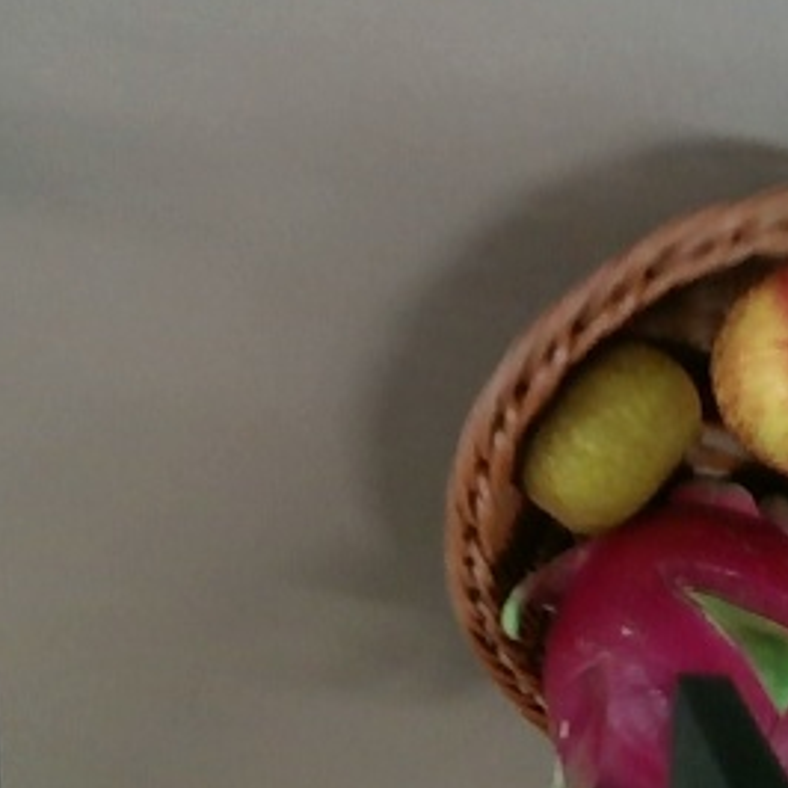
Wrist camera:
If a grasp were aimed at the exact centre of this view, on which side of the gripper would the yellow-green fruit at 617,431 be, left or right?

right

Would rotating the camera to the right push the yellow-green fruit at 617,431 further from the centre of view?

no

